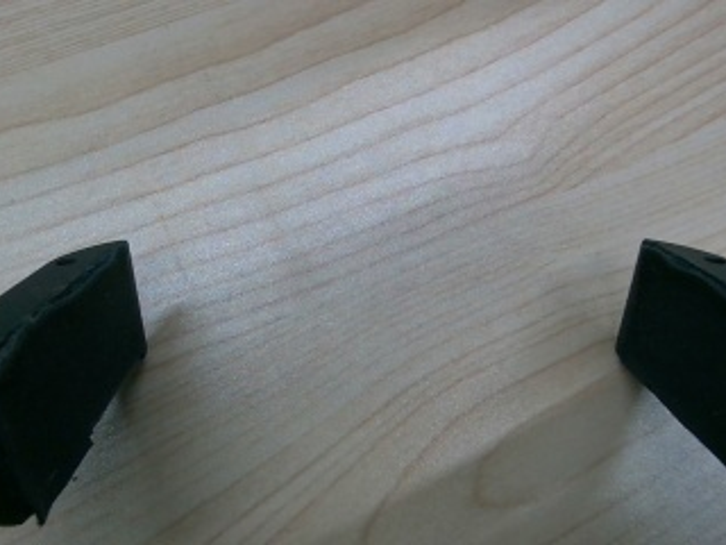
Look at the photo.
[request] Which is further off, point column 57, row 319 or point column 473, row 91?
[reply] point column 473, row 91
